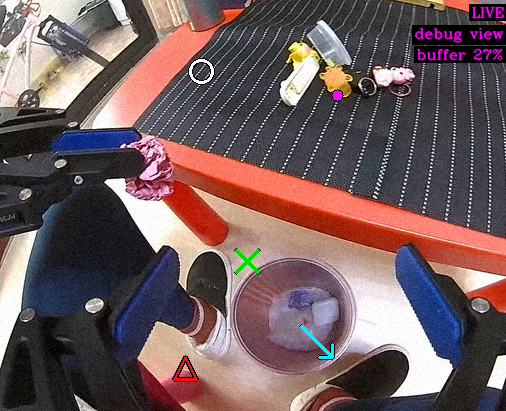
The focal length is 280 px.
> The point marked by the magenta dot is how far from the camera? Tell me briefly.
260 millimeters or so.
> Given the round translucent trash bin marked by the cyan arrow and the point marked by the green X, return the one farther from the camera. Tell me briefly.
It's the point marked by the green X.
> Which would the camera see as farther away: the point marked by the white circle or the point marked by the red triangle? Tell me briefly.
The point marked by the red triangle is farther.
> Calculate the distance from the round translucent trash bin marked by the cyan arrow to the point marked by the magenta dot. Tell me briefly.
377 millimeters or so.
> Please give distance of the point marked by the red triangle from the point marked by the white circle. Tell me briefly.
Approximately 686 millimeters.
